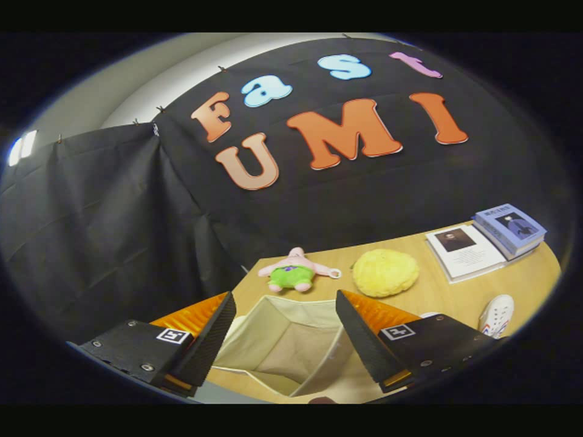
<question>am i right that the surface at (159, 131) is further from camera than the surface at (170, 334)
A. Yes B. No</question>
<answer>A. Yes</answer>
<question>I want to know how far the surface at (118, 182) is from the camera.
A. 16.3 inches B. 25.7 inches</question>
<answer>B. 25.7 inches</answer>
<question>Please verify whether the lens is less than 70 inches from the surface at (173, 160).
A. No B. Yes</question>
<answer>B. Yes</answer>
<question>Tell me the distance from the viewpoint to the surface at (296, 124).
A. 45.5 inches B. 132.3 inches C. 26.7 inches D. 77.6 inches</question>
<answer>C. 26.7 inches</answer>
